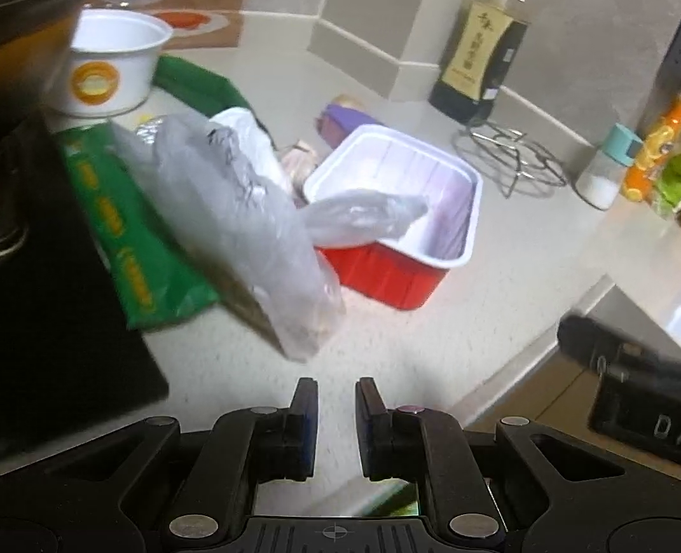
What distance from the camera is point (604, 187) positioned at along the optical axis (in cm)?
58.2

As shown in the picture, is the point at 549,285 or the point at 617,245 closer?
the point at 549,285

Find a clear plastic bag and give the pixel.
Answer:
(241, 229)

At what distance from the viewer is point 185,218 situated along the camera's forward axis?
229mm

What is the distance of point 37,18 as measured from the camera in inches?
6.17

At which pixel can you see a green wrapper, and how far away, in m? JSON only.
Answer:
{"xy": [127, 241], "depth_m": 0.264}

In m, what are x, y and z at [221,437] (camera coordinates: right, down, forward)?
(-0.023, 0.032, 0.088)

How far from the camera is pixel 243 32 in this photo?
0.633 m

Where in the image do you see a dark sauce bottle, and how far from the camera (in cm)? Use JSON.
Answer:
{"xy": [484, 51], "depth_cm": 59.2}

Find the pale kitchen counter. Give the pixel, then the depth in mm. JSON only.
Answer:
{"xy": [426, 337], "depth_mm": 311}

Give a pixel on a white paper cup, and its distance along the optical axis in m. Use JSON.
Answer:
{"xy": [112, 60], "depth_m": 0.351}

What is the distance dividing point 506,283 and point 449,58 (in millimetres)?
425

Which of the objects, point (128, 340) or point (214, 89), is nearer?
point (128, 340)

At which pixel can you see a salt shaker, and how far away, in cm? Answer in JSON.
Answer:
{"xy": [608, 166], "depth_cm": 56.7}

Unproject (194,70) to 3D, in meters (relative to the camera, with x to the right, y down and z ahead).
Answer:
(-0.151, -0.214, 0.447)

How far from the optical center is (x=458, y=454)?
0.082m

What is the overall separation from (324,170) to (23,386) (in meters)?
0.236

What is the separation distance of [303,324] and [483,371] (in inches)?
5.32

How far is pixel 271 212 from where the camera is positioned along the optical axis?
0.205 meters

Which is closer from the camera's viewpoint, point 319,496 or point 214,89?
point 319,496

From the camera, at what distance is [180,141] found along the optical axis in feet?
0.706

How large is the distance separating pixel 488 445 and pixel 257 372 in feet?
0.580

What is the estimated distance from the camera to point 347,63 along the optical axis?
0.673m
